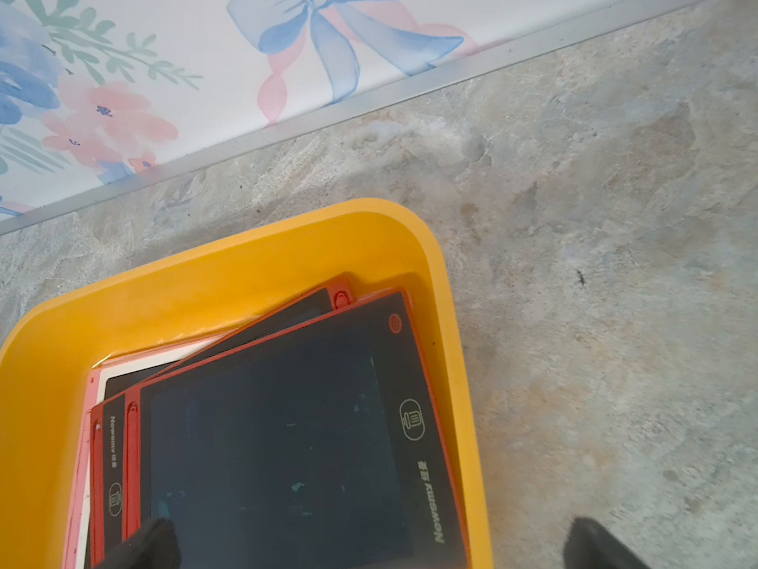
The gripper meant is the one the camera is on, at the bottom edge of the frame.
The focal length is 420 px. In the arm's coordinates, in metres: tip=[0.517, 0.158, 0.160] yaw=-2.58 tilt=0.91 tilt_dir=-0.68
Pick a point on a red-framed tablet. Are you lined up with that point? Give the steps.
Red-framed tablet: pixel (288, 452)
Spot straight below the gripper: (487, 511)
Offset right in the picture ≈ -0.108 m
Offset up in the picture ≈ 0.028 m
Picture right, in the arm's axes = (cos(yaw), sin(yaw)) = (cos(-2.58), sin(-2.58)) = (-0.846, -0.533)
Picture up, in the arm's axes = (-sin(yaw), cos(yaw)) = (0.533, -0.846)
Move = offset right × picture right + offset up × picture up = -0.108 × (-0.846, -0.533) + 0.028 × (0.533, -0.846) = (0.106, 0.034) m
New position = tip + move = (0.517, 0.158) + (0.106, 0.034) = (0.623, 0.192) m
Length of the move = √(0.106² + 0.034²) = 0.111 m
Lined up (within 0.02 m)? 0.111 ≥ 0.02, so no
